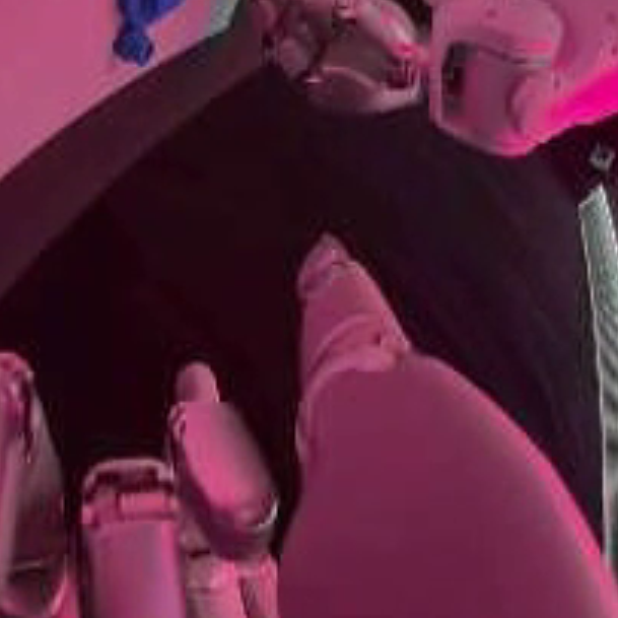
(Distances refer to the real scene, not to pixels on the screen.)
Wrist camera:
- For the log: distance between the spot at column 56, row 62 and the spot at column 613, row 537?
- Roughly 1626 millimeters.
- Which sits further from the lens, the spot at column 598, row 217 or the spot at column 470, row 184?
- The spot at column 598, row 217.
- Compute the norm of the vector from the spot at column 598, row 217 to the spot at column 238, row 59.
- Roughly 2474 millimeters.
- How far away from the viewer does the spot at column 205, row 1 sit?
- Roughly 303 millimeters.
- Let me know the depth of the spot at column 56, row 62.
- Roughly 190 millimeters.
- How far back from the lens is the spot at column 238, row 59?
- Roughly 463 millimeters.
- What depth does the camera see the spot at column 537, row 415 at?
- Roughly 1163 millimeters.
